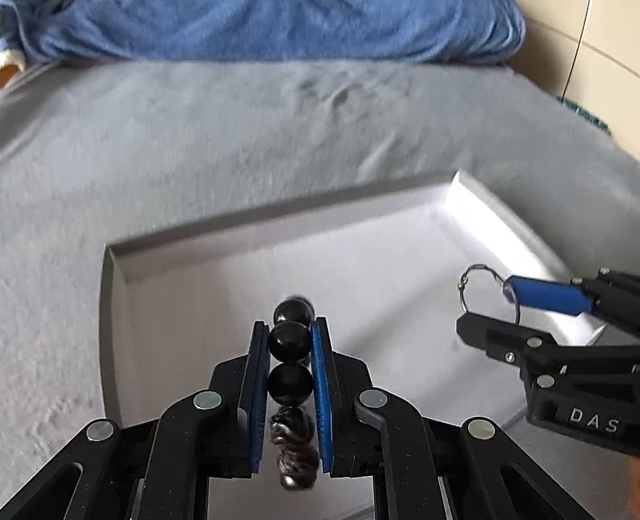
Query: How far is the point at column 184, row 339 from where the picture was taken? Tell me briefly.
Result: Its depth is about 197 mm.
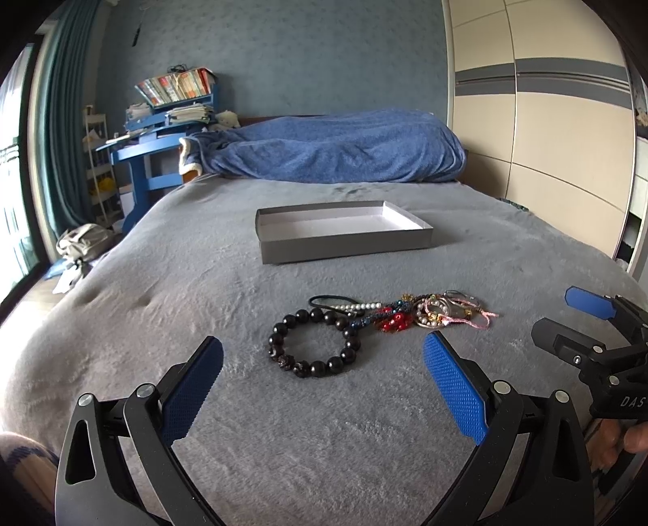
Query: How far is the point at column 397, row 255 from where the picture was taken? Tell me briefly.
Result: Its depth is about 387 mm.
